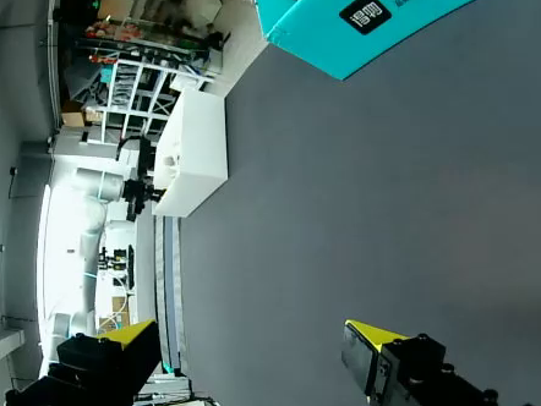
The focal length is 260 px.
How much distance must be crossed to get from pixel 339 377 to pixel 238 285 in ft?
1.128

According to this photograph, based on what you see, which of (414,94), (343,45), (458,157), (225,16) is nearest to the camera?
(458,157)

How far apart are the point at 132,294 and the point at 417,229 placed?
4.456 metres

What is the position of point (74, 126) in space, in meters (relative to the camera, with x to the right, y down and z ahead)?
(-3.967, -1.725, 3.995)

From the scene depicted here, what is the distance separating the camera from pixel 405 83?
0.294 m

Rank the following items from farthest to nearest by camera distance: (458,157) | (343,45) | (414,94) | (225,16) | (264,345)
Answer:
(225,16) → (264,345) → (343,45) → (414,94) → (458,157)

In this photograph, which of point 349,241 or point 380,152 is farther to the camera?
point 349,241

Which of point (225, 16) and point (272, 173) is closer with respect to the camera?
point (272, 173)

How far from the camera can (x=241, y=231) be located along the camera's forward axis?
607 millimetres

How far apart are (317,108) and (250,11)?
328.5 cm

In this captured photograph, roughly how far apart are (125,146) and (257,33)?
2484 millimetres

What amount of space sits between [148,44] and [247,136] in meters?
3.148

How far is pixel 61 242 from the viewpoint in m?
3.483

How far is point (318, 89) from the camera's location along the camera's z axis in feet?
1.438

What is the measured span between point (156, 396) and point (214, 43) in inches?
172.93

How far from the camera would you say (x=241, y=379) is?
0.530 metres

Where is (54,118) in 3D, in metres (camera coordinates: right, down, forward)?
(-4.193, -1.866, 3.557)

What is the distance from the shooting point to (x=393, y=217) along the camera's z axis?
30.1cm

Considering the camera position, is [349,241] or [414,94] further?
[349,241]

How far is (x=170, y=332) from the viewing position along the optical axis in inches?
45.98

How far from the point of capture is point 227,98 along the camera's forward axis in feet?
2.559

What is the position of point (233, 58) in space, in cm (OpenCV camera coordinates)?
(-43.1, -184.4, 285.3)

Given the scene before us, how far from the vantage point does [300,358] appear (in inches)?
15.40
